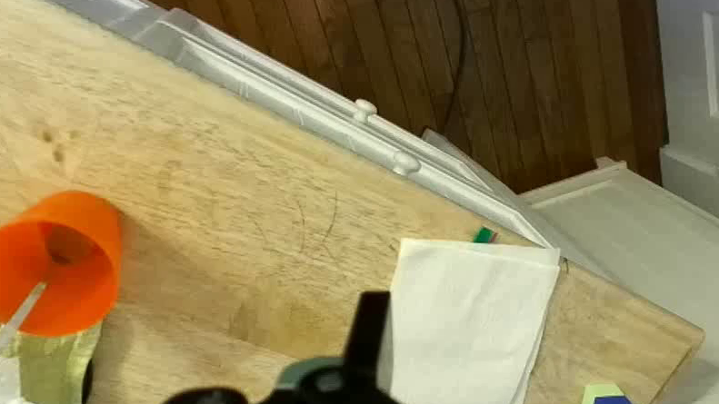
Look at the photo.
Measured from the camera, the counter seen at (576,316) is 58.5 cm away.
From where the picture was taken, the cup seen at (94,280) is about 43.2 cm away.
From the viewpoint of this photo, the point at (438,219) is 53.2 cm away.
